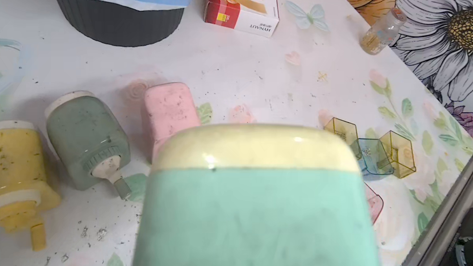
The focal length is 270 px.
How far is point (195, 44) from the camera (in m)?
0.452
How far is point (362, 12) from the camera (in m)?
0.743
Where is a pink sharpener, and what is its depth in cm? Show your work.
Location: (169, 101)
Edges: (150, 123), (198, 117)
Apparent size = √((198 − 150)² + (123 − 117)²) = 48 px
Physical size ≈ 5.0 cm
Depth = focal length × physical size ÷ apparent size = 270 × 5.0 ÷ 48 = 28.1 cm
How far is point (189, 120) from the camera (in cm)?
29.0
